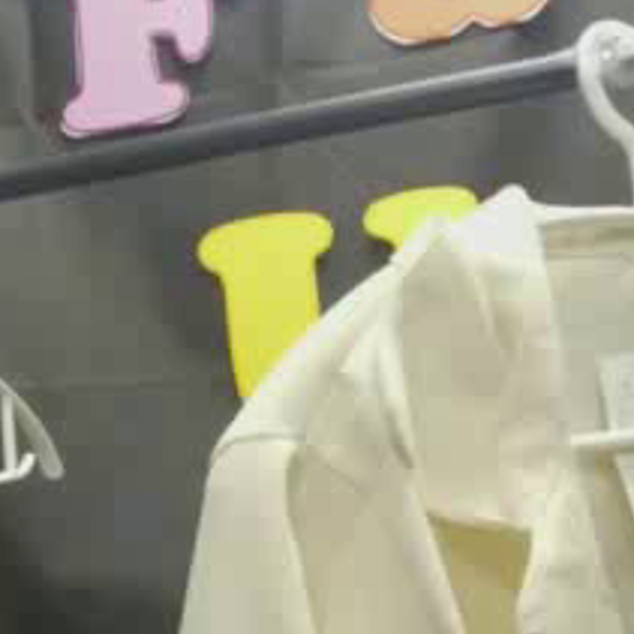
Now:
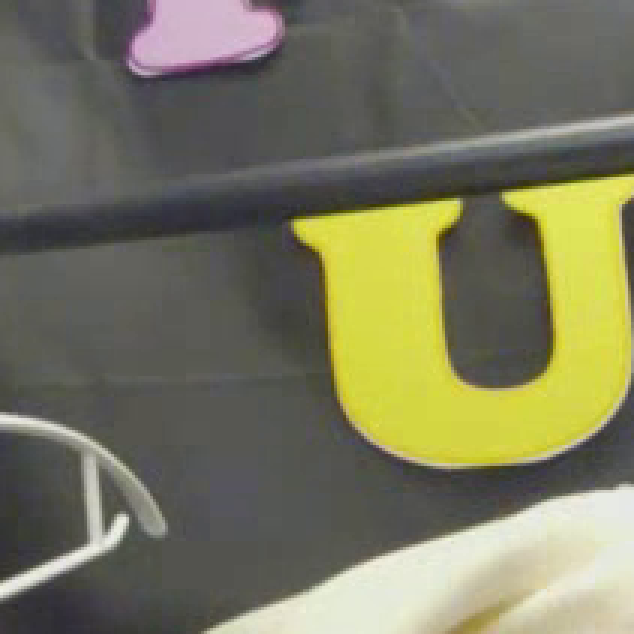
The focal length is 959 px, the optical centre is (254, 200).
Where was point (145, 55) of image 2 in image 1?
[74, 120]
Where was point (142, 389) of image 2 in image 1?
[78, 390]
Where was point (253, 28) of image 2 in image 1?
[163, 97]
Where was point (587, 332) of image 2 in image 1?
hidden
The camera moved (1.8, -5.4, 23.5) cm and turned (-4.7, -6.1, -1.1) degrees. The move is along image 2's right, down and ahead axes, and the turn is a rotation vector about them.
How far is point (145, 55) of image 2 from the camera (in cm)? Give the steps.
Same point in image 1: (74, 120)
Lens distortion: too large to triangulate
Depth: about 97.3 cm
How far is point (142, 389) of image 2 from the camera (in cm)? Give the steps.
Same point in image 1: (78, 390)
Lens distortion: too large to triangulate
Depth: about 88.8 cm
